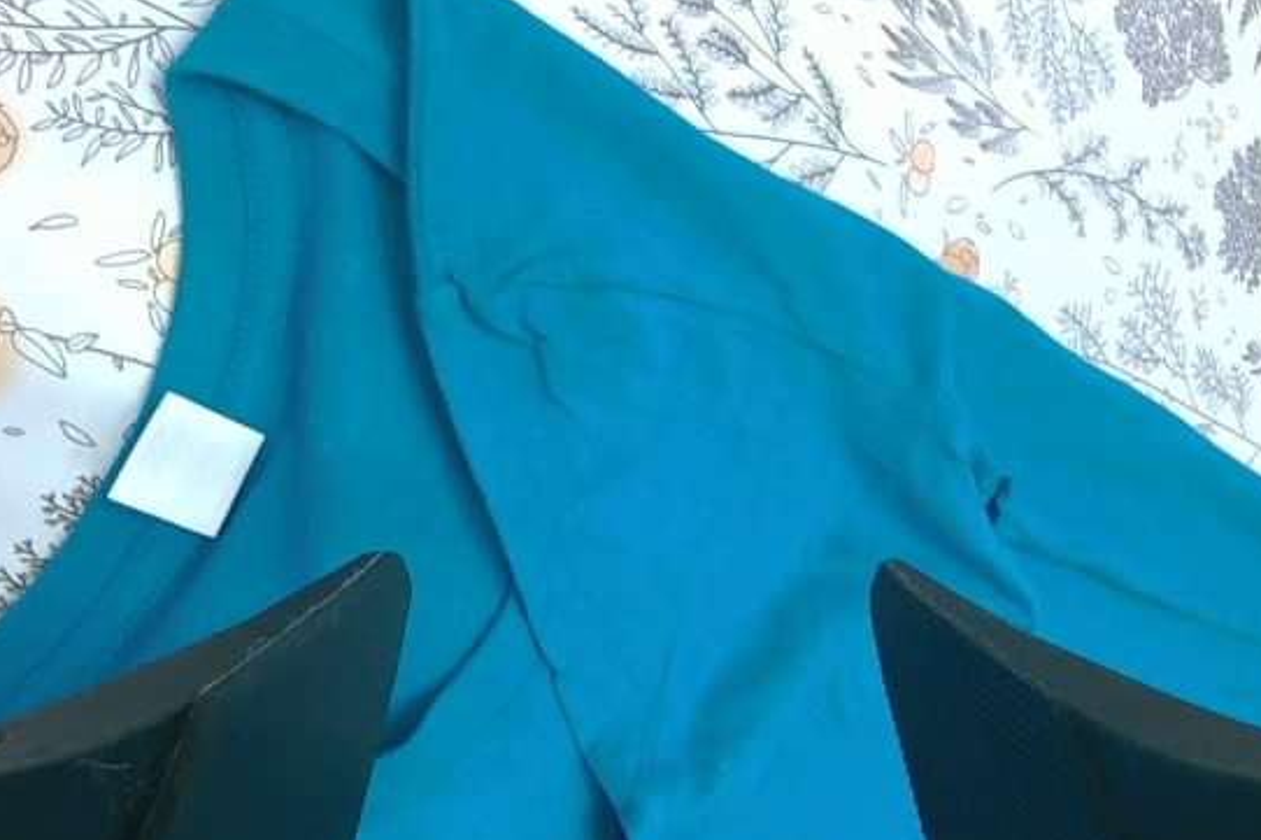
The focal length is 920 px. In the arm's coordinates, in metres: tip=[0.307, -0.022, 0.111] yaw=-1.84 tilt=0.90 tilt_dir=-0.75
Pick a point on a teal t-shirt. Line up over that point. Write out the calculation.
Teal t-shirt: at (547, 350)
Spot straight below the gripper: (447, 505)
Error right in the image ≈ 0.025 m
Error up in the image ≈ 0.039 m
Image right, in the arm's axes = (cos(yaw), sin(yaw)) = (cos(-1.84), sin(-1.84)) = (-0.266, -0.964)
Image up, in the arm's axes = (-sin(yaw), cos(yaw)) = (0.964, -0.266)
Move = error right · image right + error up · image up = 0.025 · (-0.266, -0.964) + 0.039 · (0.964, -0.266) = (0.031, -0.034) m
Target = tip + move = (0.307, -0.022) + (0.031, -0.034) = (0.338, -0.056) m
Length of the move = √(0.031² + (-0.034)²) = 0.046 m
Lined up before the move (within 0.02 m)? 0.046 ≥ 0.02, so no
